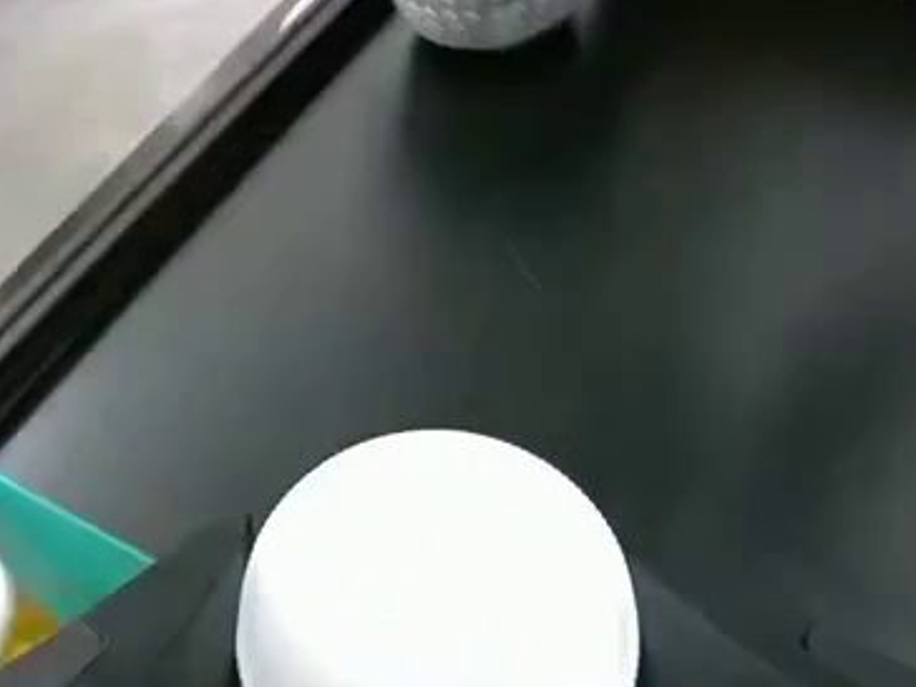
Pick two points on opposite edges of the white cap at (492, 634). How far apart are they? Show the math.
Real span ≈ 4.3 cm
Endpoints: (237, 634), (637, 634)
Span in pixels = 637 - 237 = 400 px
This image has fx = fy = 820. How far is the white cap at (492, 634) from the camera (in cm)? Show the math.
Depth = focal length × real span / span in pixels = 820 × 4.3 / 400 = 8.8 cm
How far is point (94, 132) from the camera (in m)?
1.824
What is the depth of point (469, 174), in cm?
33.8
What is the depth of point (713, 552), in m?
0.232
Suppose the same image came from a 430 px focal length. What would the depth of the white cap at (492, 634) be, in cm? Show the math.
Depth = focal length × real span / span in pixels = 430 × 4.3 / 400 = 4.6 cm
